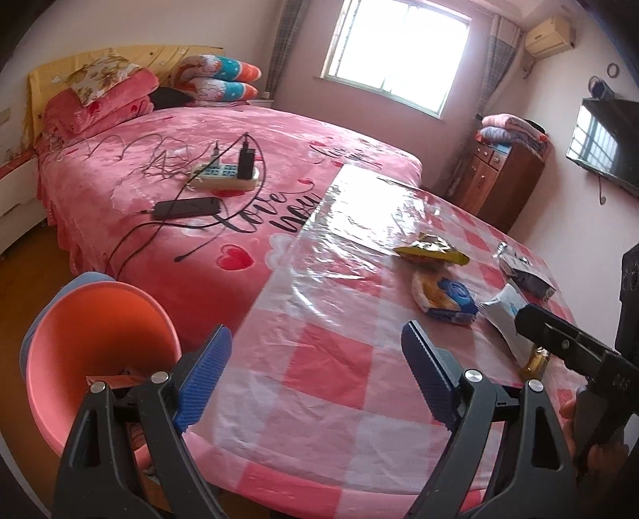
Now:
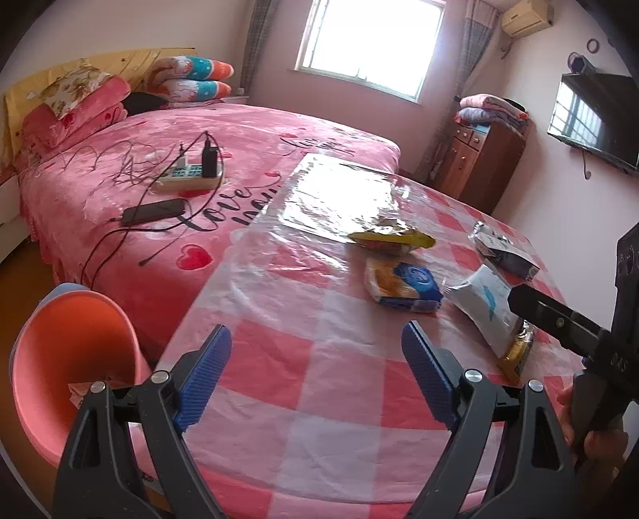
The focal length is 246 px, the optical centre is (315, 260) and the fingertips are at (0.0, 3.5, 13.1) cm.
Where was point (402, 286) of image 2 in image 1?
[446, 299]
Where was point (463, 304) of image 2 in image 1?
[494, 319]
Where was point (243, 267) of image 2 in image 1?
[302, 272]
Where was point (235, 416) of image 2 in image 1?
[306, 418]
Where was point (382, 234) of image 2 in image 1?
[427, 251]
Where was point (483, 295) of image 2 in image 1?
[510, 311]
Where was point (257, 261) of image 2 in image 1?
[315, 267]
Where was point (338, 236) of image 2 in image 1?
[384, 248]
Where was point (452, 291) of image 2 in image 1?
[484, 306]
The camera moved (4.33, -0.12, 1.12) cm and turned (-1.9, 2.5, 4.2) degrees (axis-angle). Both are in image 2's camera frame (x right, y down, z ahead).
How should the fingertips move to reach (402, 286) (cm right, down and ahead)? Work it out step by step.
Match in image 1: (446, 299)
Lens distortion: too large to triangulate
Depth ≈ 21.0 cm
Right of the camera ≈ 7.8 cm
Down from the camera ≈ 2.4 cm
Offset = (right, down, depth) − fingertips = (7.8, 2.4, 21.0) − (0.0, 3.5, 13.1) = (7.8, -1.1, 7.9) cm
Between the fingers? no
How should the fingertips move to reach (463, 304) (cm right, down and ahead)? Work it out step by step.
Match in image 1: (494, 319)
Lens distortion: too large to triangulate
Depth ≈ 21.5 cm
Right of the camera ≈ 15.1 cm
Down from the camera ≈ 4.5 cm
Offset = (right, down, depth) − fingertips = (15.1, 4.5, 21.5) − (0.0, 3.5, 13.1) = (15.1, 1.0, 8.4) cm
Between the fingers? no
